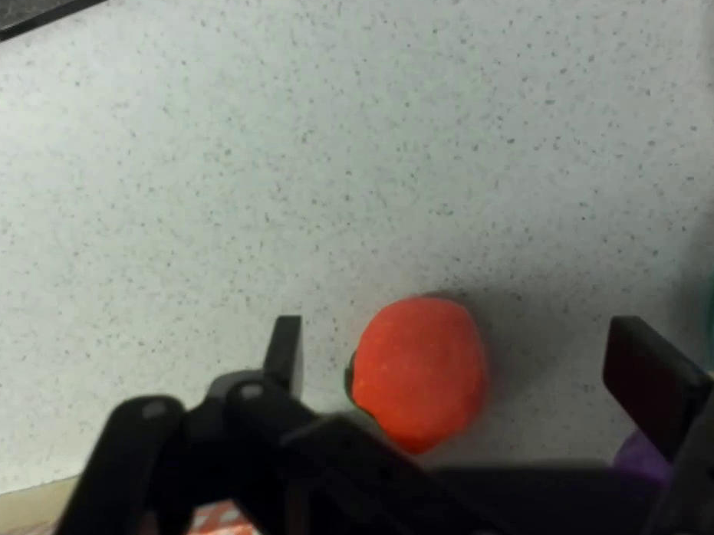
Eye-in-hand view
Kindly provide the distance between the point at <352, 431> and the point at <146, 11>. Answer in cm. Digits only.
19.5
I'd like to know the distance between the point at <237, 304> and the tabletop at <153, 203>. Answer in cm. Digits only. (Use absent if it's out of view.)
5.6
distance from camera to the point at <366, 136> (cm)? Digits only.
22.3
